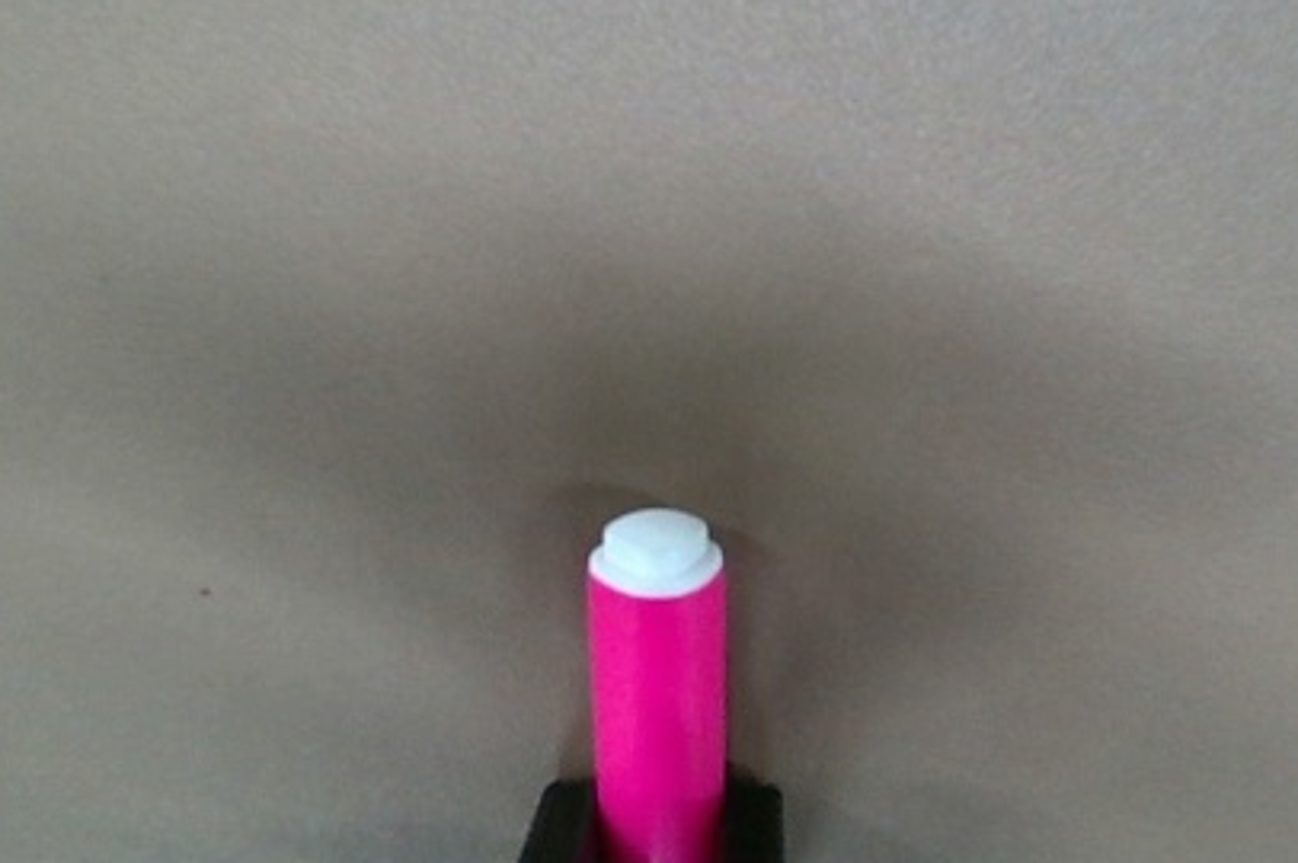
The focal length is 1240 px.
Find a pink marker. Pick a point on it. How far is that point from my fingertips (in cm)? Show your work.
Where the fingertips would meet: pixel (658, 862), depth: about 16.4 cm
Pink marker: pixel (656, 570), depth: about 13.1 cm
Ahead = object depth - fingertip depth = 13.1 - 16.4 = -3.3 cm
Right of the fingertips: about 0.2 cm
Down from the fingertips: about -4.4 cm
Distance = sqrt(ahead^2 + right^2 + down^2) = sqrt((-3.3)^2 + 0.2^2 + (-4.4)^2) = 5.5 cm
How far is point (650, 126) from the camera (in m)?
0.13
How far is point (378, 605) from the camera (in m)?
0.15
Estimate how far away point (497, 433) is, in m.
0.14
